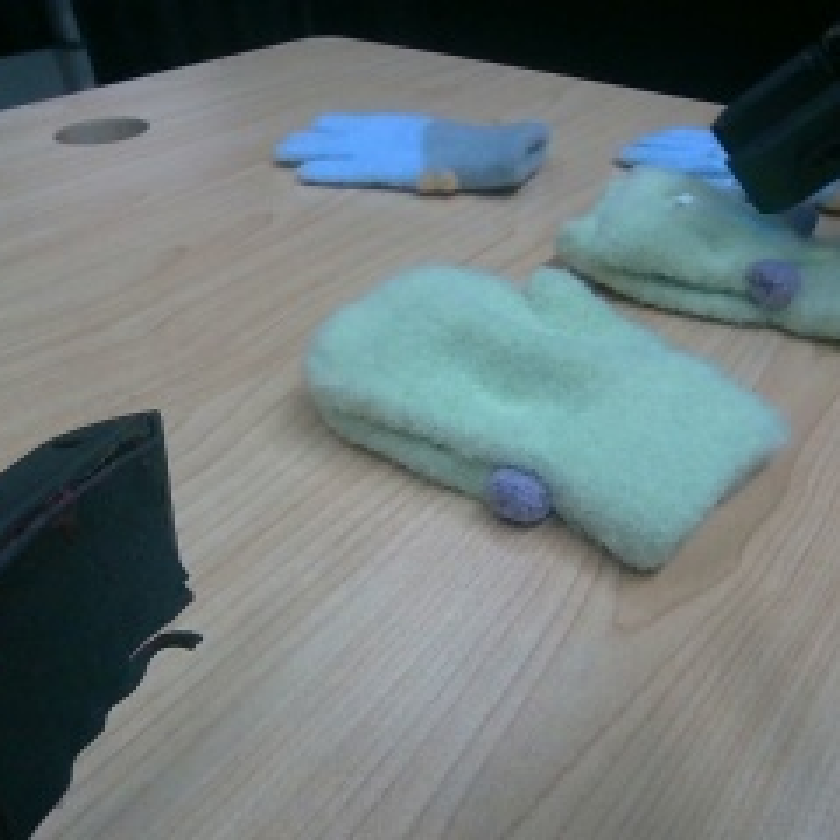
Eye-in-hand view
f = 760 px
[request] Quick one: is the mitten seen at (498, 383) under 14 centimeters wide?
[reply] yes
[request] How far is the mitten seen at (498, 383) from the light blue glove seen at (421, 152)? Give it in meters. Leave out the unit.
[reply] 0.204
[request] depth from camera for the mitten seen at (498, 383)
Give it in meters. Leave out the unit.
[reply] 0.189
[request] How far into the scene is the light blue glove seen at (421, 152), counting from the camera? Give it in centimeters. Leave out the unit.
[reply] 35.4
